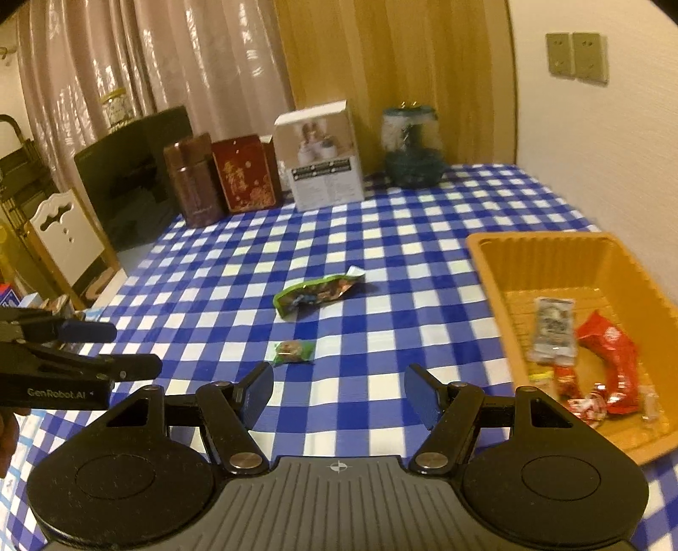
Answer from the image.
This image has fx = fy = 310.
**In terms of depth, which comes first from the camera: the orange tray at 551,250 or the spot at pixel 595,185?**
orange tray at 551,250

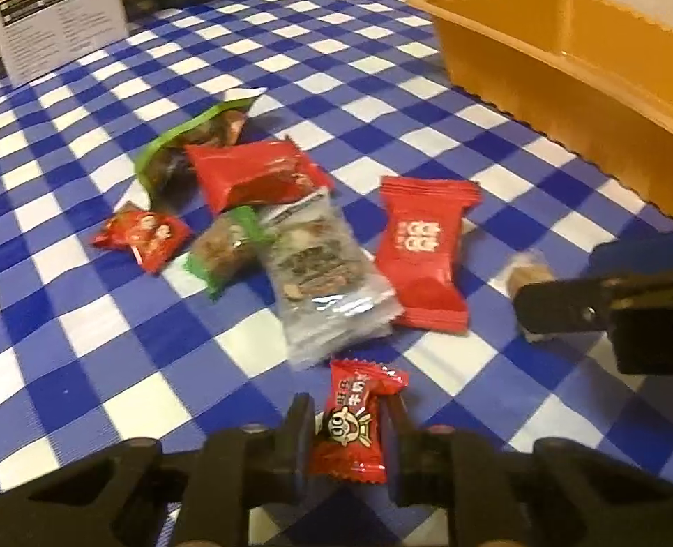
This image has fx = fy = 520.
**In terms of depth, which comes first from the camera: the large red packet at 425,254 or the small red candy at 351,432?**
small red candy

